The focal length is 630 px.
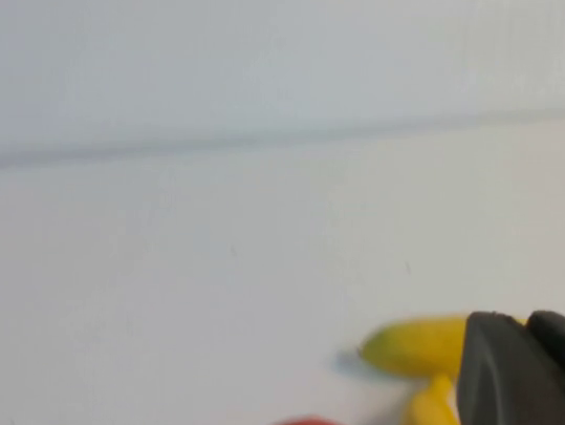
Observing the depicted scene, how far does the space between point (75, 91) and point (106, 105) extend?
0.034m

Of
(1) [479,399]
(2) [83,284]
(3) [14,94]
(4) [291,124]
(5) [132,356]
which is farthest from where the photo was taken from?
(4) [291,124]

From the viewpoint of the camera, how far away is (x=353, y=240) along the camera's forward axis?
572mm

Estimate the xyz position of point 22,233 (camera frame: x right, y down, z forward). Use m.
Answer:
(-0.246, 0.020, 0.600)

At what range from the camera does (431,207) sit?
0.619 metres

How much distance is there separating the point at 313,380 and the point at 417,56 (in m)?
0.445

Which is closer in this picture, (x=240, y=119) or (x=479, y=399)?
(x=479, y=399)

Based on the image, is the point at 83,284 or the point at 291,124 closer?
the point at 83,284

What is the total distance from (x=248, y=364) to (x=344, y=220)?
0.206 m

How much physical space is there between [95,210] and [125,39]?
0.585 ft

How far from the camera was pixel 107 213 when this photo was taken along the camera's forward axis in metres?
0.627

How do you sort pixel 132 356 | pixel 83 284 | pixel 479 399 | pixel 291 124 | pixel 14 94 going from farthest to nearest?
pixel 291 124 → pixel 14 94 → pixel 83 284 → pixel 132 356 → pixel 479 399

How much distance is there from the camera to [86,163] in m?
0.724

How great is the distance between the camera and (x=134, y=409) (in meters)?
0.409

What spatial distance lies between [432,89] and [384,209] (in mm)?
217

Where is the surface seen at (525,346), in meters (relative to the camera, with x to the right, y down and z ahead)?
(0.036, 0.020, 0.095)

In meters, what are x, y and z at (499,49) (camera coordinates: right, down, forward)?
(0.252, -0.189, 0.751)

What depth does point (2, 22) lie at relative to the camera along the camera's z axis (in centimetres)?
62.1

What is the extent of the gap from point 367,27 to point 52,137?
0.365m

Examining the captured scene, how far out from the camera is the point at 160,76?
2.243 ft

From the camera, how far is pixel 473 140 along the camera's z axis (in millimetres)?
745

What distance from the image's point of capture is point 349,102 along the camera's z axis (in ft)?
2.454

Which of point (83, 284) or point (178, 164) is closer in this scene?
point (83, 284)
